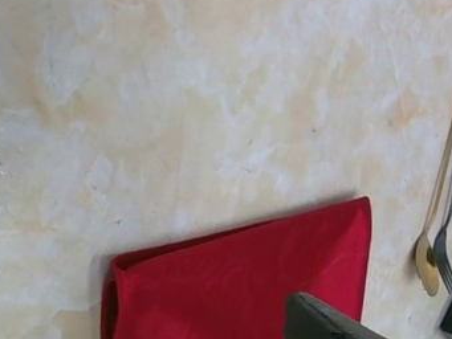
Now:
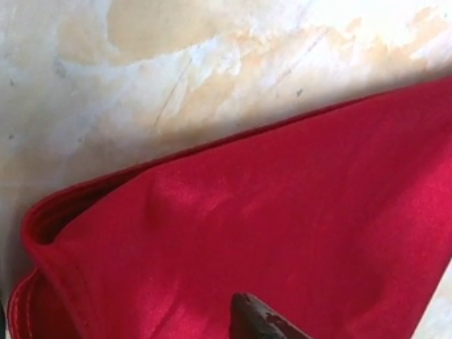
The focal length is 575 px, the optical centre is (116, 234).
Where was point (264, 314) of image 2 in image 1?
on the gripper
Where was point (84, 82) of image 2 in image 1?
out of view
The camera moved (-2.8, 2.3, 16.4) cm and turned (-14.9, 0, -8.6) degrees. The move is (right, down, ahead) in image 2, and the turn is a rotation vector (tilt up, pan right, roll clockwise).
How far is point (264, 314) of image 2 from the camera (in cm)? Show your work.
Match in image 1: it moves with the camera, so can't triangulate
Depth by eye ≈ 12.7 cm
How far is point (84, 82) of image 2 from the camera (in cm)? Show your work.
Match in image 1: out of view, so can't triangulate
Depth by eye ≈ 12.9 cm
